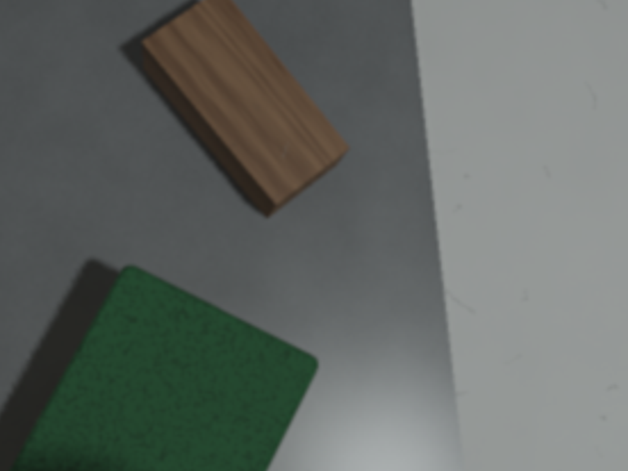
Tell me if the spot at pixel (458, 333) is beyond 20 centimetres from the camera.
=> yes
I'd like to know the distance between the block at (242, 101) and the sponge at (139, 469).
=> approximately 10.5 centimetres
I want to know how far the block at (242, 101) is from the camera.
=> approximately 27.5 centimetres
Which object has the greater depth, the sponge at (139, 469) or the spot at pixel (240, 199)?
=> the spot at pixel (240, 199)
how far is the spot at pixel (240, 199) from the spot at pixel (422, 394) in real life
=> approximately 8.2 centimetres
